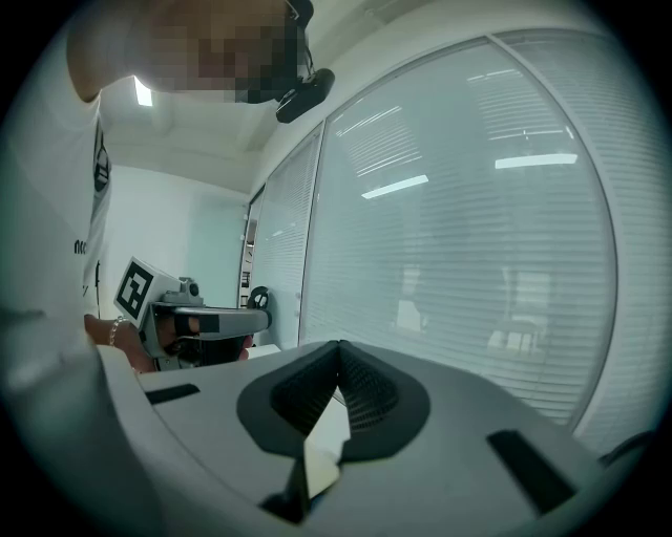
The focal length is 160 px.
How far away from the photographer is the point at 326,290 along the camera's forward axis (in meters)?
0.664

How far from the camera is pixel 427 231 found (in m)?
0.391

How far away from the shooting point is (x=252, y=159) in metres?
2.139

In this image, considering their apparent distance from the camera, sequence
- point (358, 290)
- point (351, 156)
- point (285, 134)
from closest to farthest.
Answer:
point (358, 290) → point (351, 156) → point (285, 134)

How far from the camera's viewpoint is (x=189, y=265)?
1.712m

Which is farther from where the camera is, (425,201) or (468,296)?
(425,201)

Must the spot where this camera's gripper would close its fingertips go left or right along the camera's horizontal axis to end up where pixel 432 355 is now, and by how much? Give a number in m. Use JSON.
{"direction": "right", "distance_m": 0.255}

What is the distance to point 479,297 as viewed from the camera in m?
0.286

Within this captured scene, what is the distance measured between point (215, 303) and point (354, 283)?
234.9cm

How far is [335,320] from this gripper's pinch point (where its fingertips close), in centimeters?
52.6

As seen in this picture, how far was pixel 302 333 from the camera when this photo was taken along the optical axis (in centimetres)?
75.2

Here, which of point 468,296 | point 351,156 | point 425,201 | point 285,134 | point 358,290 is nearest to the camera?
point 468,296

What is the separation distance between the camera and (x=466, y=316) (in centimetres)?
30.3

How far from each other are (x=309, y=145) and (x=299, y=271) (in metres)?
0.884

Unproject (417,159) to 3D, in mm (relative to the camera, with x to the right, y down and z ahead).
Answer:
(253, -336, 414)

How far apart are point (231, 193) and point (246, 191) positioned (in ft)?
0.751

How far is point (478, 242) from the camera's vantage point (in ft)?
0.973

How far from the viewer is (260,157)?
207.5cm

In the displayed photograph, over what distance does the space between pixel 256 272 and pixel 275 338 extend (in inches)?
26.67

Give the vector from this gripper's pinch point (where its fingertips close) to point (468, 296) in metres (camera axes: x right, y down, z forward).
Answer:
(0.314, 0.017, 0.198)

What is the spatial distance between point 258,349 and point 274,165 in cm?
164.6

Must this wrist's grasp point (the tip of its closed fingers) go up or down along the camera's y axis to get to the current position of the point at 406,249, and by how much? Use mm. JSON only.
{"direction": "up", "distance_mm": 103}

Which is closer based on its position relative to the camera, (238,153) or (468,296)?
(468,296)

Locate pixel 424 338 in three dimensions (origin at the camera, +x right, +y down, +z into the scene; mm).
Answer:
(233, 191, 370)

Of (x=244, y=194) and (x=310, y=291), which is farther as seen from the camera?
(x=244, y=194)

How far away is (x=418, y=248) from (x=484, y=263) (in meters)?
0.172

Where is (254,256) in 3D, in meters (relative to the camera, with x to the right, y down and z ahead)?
(-0.822, -0.101, 1.483)
